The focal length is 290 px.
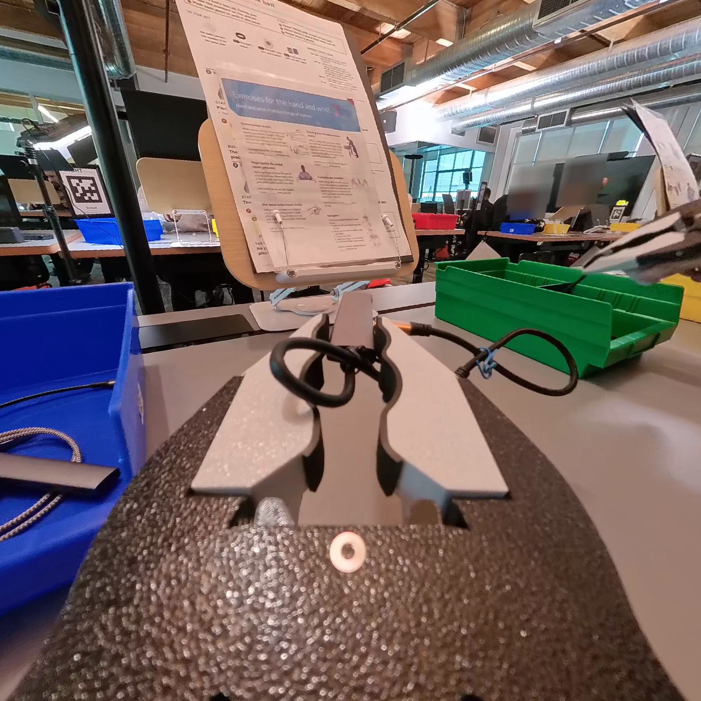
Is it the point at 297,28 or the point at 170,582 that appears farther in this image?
the point at 297,28

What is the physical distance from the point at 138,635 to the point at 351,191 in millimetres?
535

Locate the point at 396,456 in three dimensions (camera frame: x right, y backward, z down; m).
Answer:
(0.011, -0.071, 0.025)

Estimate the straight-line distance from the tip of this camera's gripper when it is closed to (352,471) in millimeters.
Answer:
140

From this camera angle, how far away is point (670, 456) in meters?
0.261

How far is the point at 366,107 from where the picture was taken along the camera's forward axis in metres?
0.517

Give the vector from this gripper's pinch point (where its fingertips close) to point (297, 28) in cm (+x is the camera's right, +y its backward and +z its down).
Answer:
(-8.6, -32.5, -50.8)

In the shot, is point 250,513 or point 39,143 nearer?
point 250,513

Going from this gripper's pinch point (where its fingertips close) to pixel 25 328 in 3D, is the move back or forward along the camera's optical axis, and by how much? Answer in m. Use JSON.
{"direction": "forward", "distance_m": 0.152}

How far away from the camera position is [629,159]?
483.6 cm

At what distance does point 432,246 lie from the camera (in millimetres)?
2268

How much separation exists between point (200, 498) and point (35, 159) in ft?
5.491

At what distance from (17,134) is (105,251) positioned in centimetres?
519.2

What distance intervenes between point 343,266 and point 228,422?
1.329ft

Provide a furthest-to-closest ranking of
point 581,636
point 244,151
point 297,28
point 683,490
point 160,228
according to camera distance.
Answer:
point 160,228
point 297,28
point 244,151
point 683,490
point 581,636

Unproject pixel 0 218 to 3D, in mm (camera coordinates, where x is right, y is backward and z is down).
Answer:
(-2269, -1905, -852)

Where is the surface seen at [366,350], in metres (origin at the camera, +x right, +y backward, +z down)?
(0.007, -0.128, 0.000)

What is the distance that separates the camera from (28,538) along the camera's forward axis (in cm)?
13.3

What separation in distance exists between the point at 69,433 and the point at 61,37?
6.544 m

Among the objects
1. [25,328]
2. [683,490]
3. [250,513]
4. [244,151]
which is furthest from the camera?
[244,151]

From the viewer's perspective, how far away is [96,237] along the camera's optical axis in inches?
54.72

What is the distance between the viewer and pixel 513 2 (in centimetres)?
362.9

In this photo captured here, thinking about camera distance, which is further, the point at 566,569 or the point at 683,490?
the point at 683,490

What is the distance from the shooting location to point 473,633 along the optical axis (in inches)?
1.63

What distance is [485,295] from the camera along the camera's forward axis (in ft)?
1.507

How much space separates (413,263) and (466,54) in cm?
494.3

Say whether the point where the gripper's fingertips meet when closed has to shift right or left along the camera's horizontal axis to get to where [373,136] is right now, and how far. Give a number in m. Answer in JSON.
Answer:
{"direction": "right", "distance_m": 0.041}
